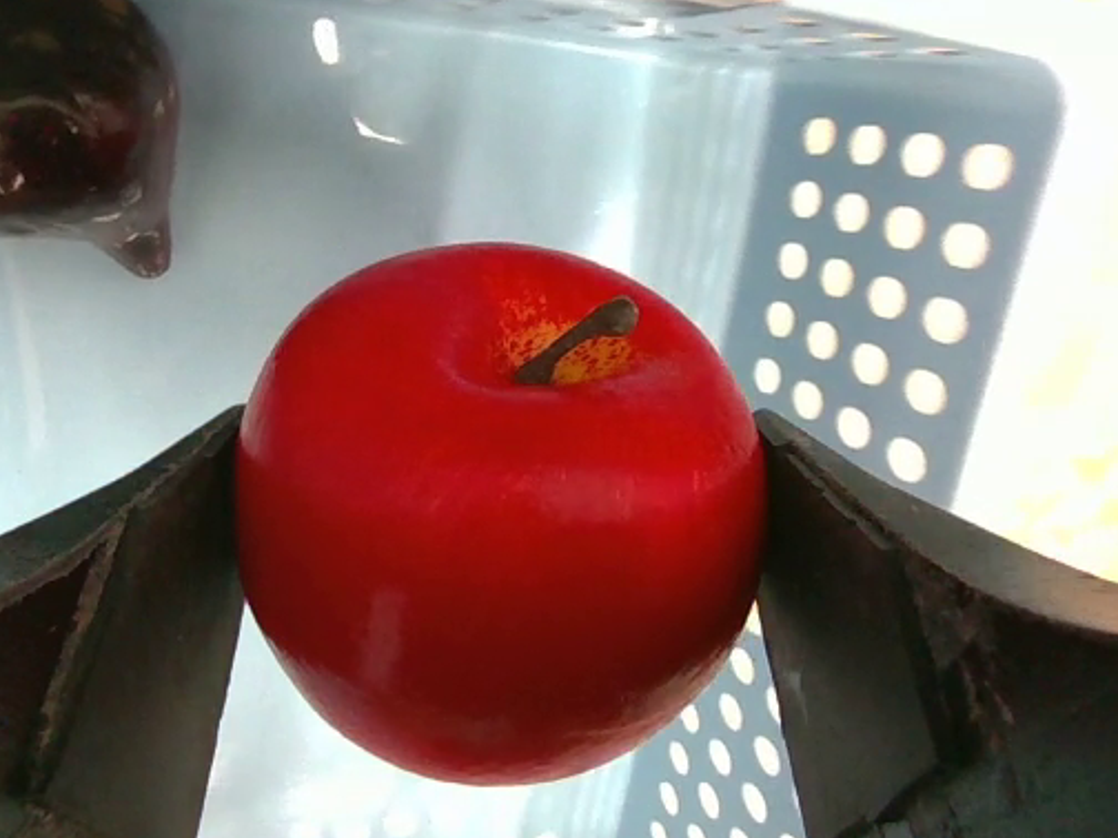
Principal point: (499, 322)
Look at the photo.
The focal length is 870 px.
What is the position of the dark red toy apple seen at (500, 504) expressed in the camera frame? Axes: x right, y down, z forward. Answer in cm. (0.0, 2.0, 9.7)
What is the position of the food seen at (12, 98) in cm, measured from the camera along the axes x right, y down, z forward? (-7.6, -3.5, 13.3)
